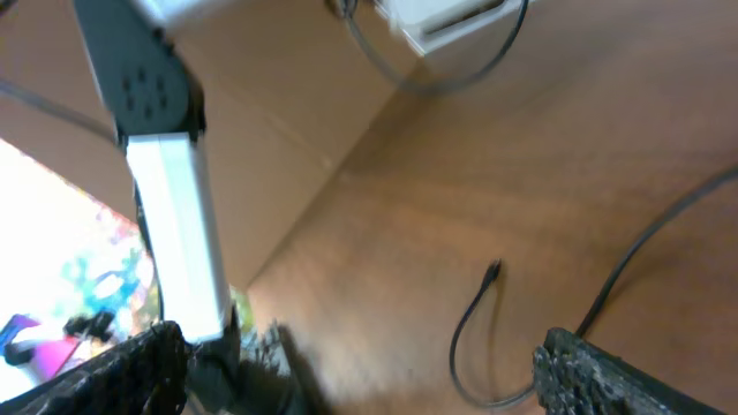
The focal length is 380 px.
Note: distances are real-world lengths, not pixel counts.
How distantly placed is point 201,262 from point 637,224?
363 mm

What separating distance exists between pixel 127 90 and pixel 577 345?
332 mm

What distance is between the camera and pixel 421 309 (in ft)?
1.268

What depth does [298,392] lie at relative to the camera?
0.443 metres

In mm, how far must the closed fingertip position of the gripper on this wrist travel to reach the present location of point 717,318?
220

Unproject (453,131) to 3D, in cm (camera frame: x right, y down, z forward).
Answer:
(13.8, -11.7, 58.8)

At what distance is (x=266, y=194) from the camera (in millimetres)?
961

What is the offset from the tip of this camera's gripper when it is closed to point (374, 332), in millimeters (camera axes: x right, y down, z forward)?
(10, 108, 328)

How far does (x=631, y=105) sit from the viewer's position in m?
0.342

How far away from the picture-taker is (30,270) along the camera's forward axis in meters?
2.001

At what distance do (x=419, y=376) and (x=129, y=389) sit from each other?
0.986 feet

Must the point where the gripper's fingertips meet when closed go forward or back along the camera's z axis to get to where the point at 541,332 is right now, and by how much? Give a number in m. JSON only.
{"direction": "forward", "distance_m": 0.178}

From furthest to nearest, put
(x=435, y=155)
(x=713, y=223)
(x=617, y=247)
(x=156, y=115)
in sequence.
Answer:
(x=435, y=155)
(x=156, y=115)
(x=617, y=247)
(x=713, y=223)

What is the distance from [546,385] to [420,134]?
2.038ft

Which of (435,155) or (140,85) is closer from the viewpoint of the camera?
(140,85)

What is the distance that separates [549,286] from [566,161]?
0.449 ft

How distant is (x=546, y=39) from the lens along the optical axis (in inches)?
21.55

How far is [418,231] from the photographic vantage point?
1.599 feet

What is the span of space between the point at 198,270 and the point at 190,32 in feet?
2.426

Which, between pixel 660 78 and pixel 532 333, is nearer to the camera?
pixel 532 333

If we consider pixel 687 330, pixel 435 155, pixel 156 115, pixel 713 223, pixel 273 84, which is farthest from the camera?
pixel 273 84

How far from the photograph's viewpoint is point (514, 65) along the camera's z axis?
0.574m

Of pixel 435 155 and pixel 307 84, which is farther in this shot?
pixel 307 84

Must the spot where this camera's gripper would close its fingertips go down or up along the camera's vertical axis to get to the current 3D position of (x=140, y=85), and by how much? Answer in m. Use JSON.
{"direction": "up", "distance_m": 0.128}

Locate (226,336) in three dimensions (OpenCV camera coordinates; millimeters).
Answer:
(-143, 134, 384)

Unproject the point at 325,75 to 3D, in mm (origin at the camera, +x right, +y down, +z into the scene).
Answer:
(-105, -344, 982)

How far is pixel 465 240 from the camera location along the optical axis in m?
0.402
